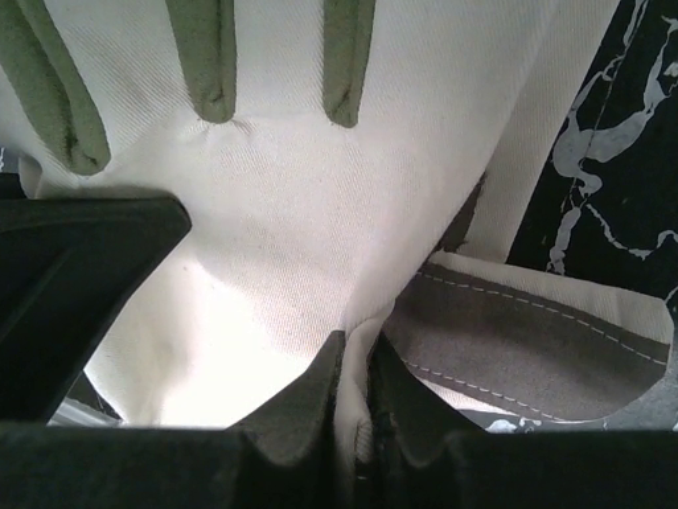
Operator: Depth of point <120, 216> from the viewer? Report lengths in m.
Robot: From the viewpoint of this photo, point <120, 216> is 0.138 meters away.
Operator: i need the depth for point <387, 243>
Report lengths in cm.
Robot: Point <387, 243> lies at roughly 13.5 centimeters from the camera.
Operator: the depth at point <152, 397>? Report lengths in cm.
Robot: In camera coordinates, point <152, 397> has a depth of 18.6 centimeters.
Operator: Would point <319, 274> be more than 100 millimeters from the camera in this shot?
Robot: yes
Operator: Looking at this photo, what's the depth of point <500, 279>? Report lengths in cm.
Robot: Point <500, 279> lies at roughly 15.1 centimeters from the camera.
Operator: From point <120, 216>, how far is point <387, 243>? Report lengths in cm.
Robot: Point <387, 243> lies at a distance from point <120, 216> of about 7.0 centimeters.
